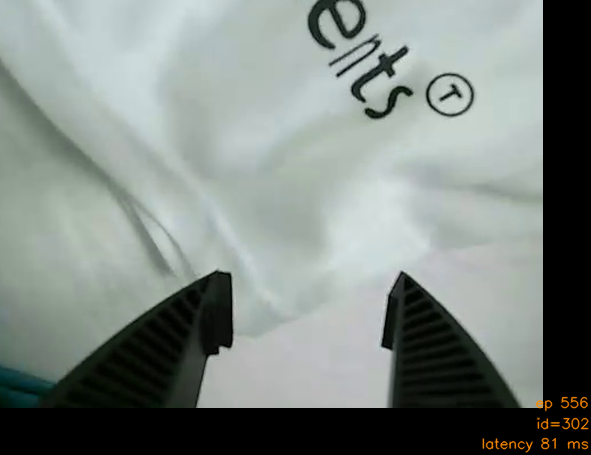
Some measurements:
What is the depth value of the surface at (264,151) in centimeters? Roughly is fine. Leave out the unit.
16

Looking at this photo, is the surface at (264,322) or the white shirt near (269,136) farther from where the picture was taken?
surface at (264,322)

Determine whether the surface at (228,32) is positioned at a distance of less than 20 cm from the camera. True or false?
True

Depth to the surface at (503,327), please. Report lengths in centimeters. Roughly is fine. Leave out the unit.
21

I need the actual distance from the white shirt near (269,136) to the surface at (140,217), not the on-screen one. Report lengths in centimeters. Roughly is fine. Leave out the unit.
5

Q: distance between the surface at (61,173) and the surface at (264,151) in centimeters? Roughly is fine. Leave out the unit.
6

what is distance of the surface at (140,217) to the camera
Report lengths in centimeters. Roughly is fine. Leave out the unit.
17

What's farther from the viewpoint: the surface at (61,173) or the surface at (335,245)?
surface at (335,245)

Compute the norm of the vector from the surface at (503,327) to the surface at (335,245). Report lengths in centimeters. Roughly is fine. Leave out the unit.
8

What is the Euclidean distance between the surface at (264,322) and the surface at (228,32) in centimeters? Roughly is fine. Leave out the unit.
11

